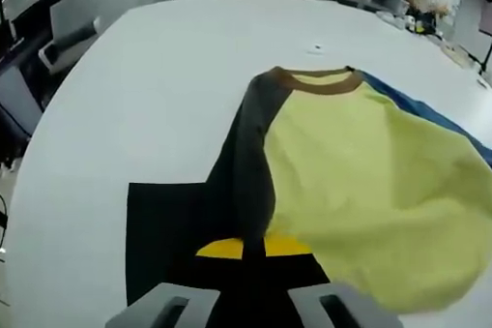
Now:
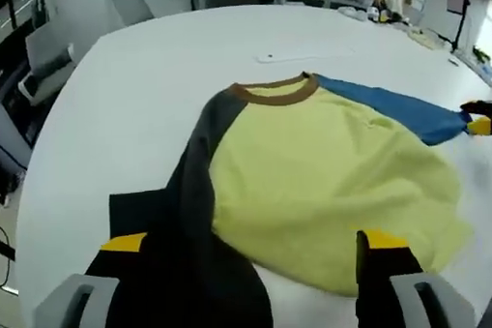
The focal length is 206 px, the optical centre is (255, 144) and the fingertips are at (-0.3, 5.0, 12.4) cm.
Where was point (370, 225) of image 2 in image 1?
[428, 245]
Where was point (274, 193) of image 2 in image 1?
[333, 198]
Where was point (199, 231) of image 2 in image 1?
[254, 238]
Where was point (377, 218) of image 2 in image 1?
[433, 237]
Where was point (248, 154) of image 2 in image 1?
[300, 147]
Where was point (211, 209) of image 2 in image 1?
[270, 213]
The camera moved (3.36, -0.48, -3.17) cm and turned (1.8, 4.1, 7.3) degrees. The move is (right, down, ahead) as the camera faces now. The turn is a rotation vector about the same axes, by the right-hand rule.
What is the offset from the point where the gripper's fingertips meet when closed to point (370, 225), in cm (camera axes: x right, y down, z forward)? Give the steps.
Match in image 1: (428, 245)
Lens distortion: too large to triangulate
Depth ≈ 14.0 cm
Right of the camera ≈ 9.5 cm
Down from the camera ≈ 6.7 cm
Offset = (right, down, depth) - fingertips = (9.5, 6.7, 14.0) - (-0.3, 5.0, 12.4) = (9.8, 1.7, 1.6) cm
Between the fingers? no
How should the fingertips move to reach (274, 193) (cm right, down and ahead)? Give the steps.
Match in image 1: (333, 198)
Lens distortion: too large to triangulate
Depth ≈ 17.7 cm
Right of the camera = (x - centre x) · depth / focal length = (274 - 255) · 17.7 / 206 = 1.6 cm
Down from the camera = (y - centre y) · depth / focal length = (193 - 144) · 17.7 / 206 = 4.2 cm
Offset = (right, down, depth) - fingertips = (1.6, 4.2, 17.7) - (-0.3, 5.0, 12.4) = (1.9, -0.8, 5.3) cm
Between the fingers? no
